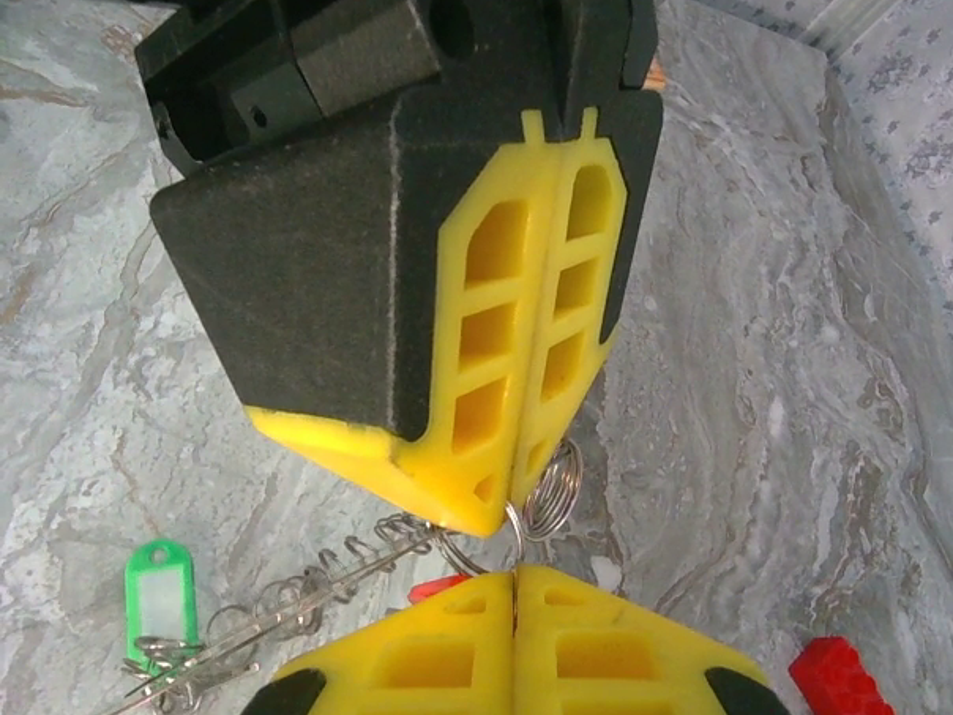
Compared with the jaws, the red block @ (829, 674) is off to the right.
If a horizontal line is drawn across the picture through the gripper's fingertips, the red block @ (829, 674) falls below it.
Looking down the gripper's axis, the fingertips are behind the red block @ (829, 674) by 15 cm.
